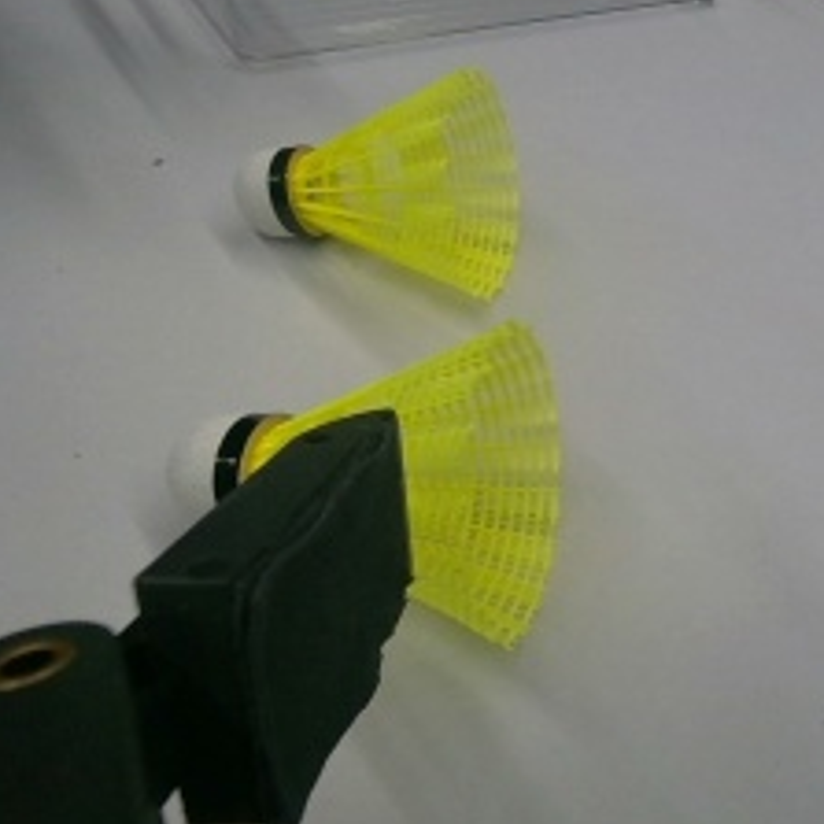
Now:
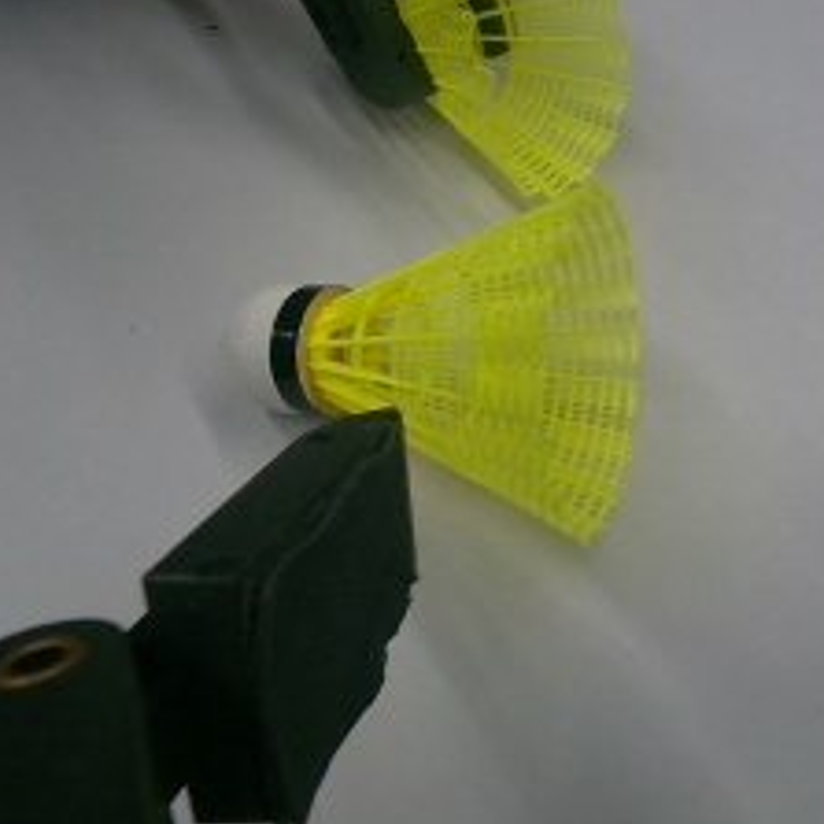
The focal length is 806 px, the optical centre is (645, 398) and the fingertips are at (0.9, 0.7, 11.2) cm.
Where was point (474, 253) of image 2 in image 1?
[405, 382]
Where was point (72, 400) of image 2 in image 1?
[15, 528]
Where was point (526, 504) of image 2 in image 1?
[454, 612]
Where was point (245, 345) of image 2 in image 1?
[189, 473]
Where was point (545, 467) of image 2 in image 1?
[472, 575]
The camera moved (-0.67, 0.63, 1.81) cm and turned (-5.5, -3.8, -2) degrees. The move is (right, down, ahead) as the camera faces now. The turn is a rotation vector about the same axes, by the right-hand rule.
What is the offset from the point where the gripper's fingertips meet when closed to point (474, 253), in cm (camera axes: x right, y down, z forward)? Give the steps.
In image 1: (405, 382)
Lens distortion: small
Without the rotation = (405, 382) rotated by (5.5, 3.8, 2) degrees = (463, 298)
Parallax in y = 298 − 253 = 45 px
Pixels from centre = 298 − 398 = -100 px
Depth = (focal length × move down − pixels from centre × move ahead) / parallax = (806 × 0.63 − (-100) × 1.81) / 45 = (507.78 − (-181)) / 45 = 688.78 / 45 = 15.3 cm
Right of the camera = (x − centre x) × depth / focal length = (474 − 645) × 15.3 / 806 = -3.2 cm
Down from the camera = (y − centre y) × depth / focal length = (253 − 398) × 15.3 / 806 = -2.8 cm
From the fingertips = (right, down, depth) − fingertips = (-3.2, -2.8, 15.3) − (0.9, 0.7, 11.2) = (-4.1, -3.5, 4.1) cm
Is that point where the fingertips would close? no
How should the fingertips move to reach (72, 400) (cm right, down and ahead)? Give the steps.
In image 1: (15, 528)
Lens distortion: small
Without the rotation = (15, 528) rotated by (5.5, 3.8, 2) degrees = (100, 426)
Parallax in x = 100 − 72 = 28 px
Pixels from centre = 100 − 645 = -545 px
Depth = (focal length × move right − pixels from centre × move ahead) / parallax = (806 × (-0.67) − (-545) × 1.81) / 28 = (-540.02 − (-986.45)) / 28 = 446.43 / 28 = 15.9 cm
Right of the camera = (x − centre x) × depth / focal length = (72 − 645) × 15.9 / 806 = -11.3 cm
Down from the camera = (y − centre y) × depth / focal length = (400 − 398) × 15.9 / 806 = 0.0 cm
From the fingertips = (right, down, depth) − fingertips = (-11.3, 0.0, 15.9) − (0.9, 0.7, 11.2) = (-12.2, -0.7, 4.7) cm
Is that point where the fingertips would close? no
